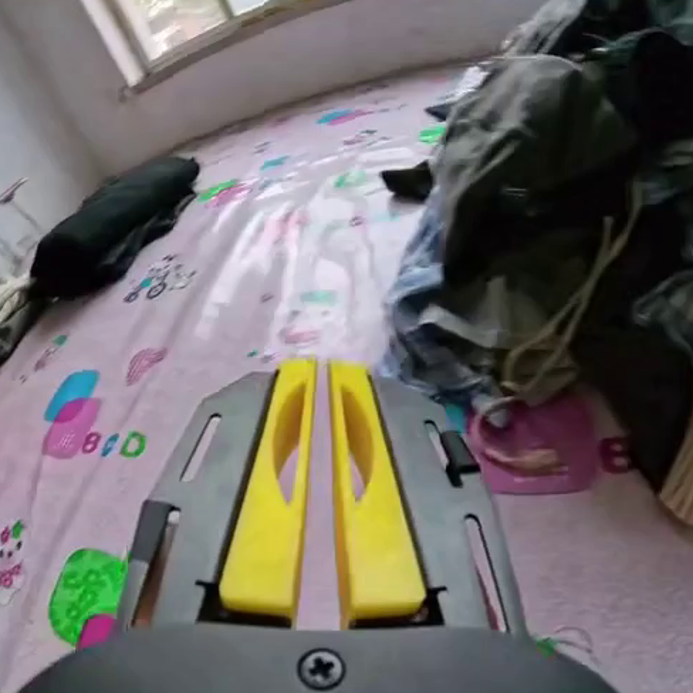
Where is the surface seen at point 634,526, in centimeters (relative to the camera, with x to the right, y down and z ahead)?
(23.6, 14.1, 25.6)

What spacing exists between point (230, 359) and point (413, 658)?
0.54m

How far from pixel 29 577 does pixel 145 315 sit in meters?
0.54

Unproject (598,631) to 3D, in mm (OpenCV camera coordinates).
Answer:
(189, 203, 212)

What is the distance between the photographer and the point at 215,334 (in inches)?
24.22

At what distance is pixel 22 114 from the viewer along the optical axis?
1.70 metres

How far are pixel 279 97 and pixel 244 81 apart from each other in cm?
21.6

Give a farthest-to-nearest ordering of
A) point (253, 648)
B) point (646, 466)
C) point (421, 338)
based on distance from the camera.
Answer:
point (421, 338) → point (646, 466) → point (253, 648)

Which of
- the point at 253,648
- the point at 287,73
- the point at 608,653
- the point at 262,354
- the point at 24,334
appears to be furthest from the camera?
the point at 287,73

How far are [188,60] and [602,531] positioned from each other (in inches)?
102.22

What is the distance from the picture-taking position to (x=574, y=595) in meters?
0.24

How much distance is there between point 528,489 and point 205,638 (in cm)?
33.1

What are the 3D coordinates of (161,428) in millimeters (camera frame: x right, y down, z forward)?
(-253, 111, 499)

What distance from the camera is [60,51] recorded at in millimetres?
1689

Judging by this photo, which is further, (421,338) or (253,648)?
(421,338)

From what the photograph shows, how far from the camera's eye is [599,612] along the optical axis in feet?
0.73

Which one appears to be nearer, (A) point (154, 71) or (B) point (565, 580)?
(B) point (565, 580)

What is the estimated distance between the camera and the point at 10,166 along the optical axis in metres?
1.68

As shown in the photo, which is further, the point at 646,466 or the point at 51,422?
the point at 51,422

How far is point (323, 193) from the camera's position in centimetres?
89.6

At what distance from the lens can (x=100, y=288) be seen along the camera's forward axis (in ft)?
3.28

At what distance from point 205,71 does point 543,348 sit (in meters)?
2.38

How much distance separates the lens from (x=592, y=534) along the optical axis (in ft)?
0.87
